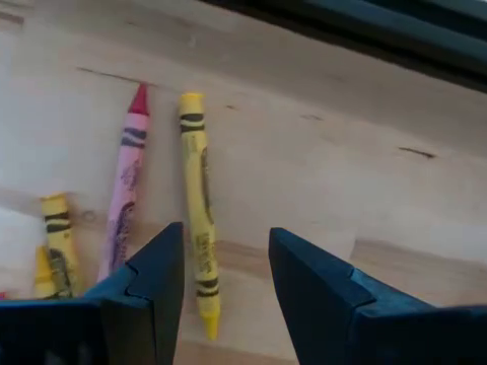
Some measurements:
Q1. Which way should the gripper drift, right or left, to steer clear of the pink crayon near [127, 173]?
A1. Right.

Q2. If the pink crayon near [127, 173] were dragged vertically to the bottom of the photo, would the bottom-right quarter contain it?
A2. No.

